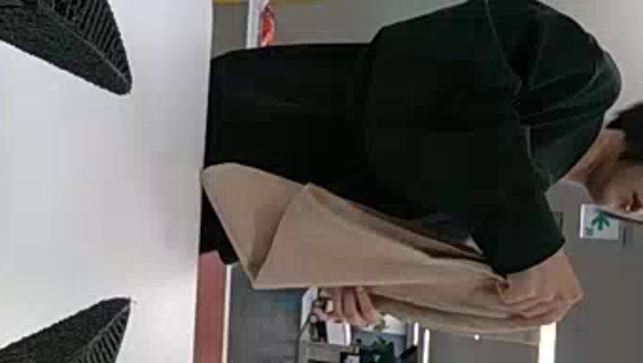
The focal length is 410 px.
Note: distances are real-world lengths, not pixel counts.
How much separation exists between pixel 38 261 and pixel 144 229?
14.2cm

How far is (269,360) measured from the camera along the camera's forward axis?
4532 millimetres

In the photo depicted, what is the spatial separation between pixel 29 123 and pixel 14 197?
5.3 cm

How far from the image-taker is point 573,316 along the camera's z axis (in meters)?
3.45

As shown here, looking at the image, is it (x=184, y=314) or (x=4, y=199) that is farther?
(x=184, y=314)

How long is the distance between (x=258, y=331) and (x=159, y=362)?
12.402 ft

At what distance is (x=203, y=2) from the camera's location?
0.55m

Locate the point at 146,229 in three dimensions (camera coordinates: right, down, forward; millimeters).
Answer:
(-190, 52, 432)

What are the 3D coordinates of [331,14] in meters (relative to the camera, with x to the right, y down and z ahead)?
(0.051, -0.871, 2.164)

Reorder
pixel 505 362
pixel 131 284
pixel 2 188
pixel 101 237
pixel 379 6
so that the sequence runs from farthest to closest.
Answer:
pixel 505 362 > pixel 379 6 > pixel 131 284 > pixel 101 237 > pixel 2 188

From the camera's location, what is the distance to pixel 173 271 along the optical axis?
49.3cm

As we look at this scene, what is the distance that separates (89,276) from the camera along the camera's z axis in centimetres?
34.2

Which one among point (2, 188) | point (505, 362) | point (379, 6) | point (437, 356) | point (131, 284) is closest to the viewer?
point (2, 188)

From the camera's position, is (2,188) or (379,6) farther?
(379,6)

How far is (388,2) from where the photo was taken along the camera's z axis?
212.8cm

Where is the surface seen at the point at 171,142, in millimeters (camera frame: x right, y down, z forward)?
(-179, -46, 478)

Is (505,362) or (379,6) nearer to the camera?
(379,6)

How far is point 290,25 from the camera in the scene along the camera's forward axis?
7.182 ft

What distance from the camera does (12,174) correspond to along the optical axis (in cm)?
26.1

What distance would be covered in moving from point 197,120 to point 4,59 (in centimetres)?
29.7

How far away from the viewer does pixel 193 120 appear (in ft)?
1.77

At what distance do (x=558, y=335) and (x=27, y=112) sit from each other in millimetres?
4343

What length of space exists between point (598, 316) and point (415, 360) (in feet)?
12.73
